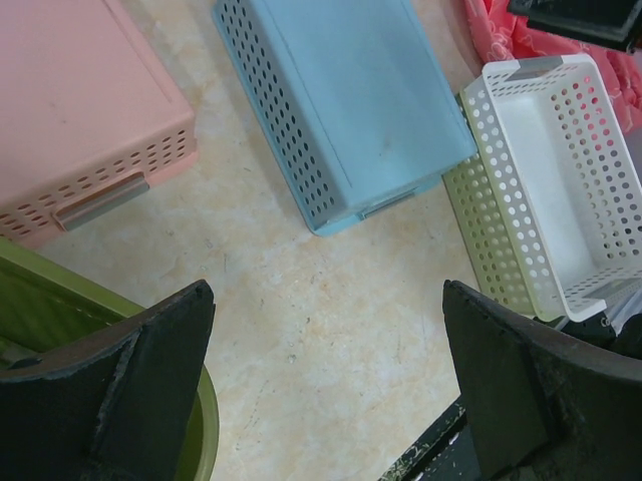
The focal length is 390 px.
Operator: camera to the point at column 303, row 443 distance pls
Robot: 15.6 in.
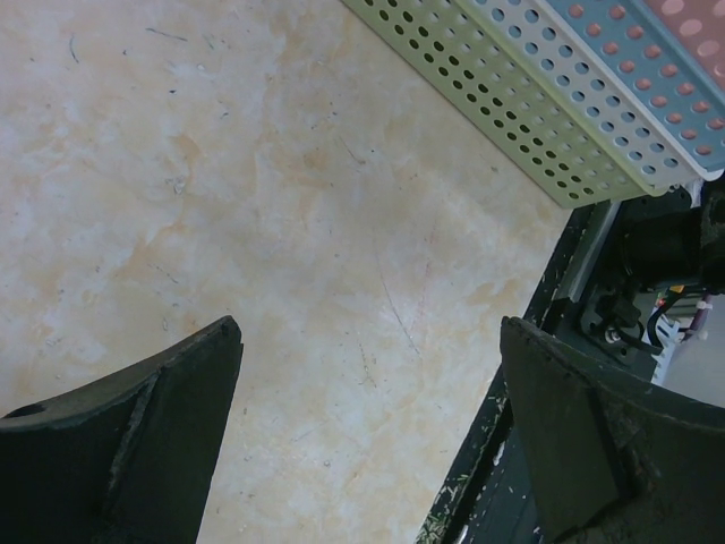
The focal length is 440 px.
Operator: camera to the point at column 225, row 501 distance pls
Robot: 10.4 in.
